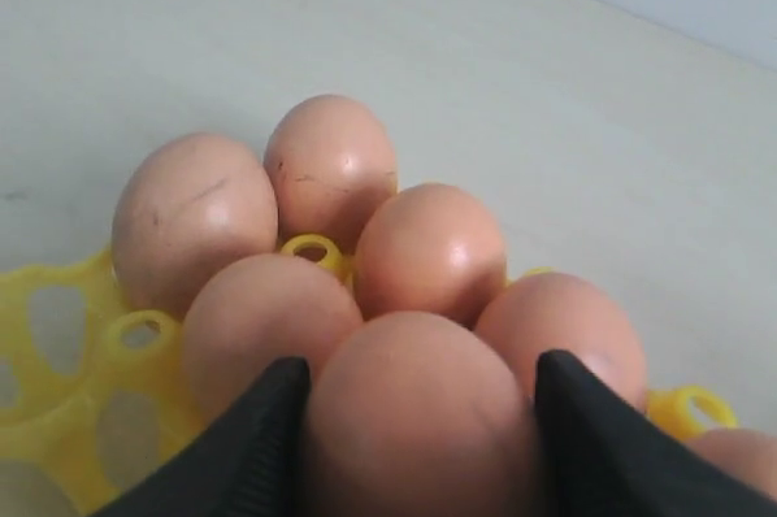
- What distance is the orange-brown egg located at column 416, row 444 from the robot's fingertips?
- The orange-brown egg located at column 416, row 444 is 32 millimeters away.
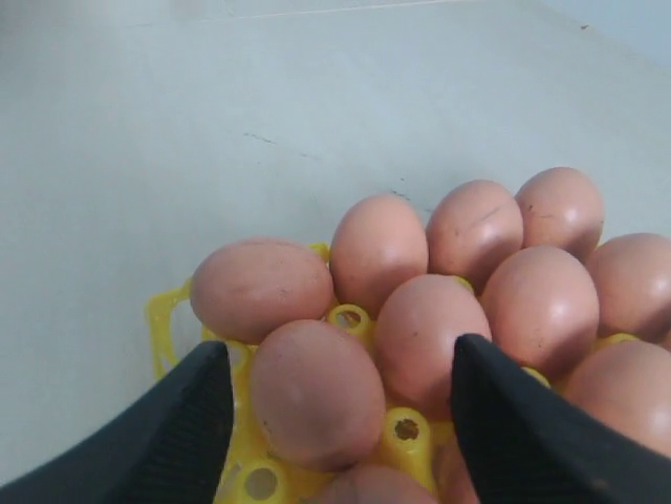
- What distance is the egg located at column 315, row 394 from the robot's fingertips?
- The egg located at column 315, row 394 is 40 millimeters away.
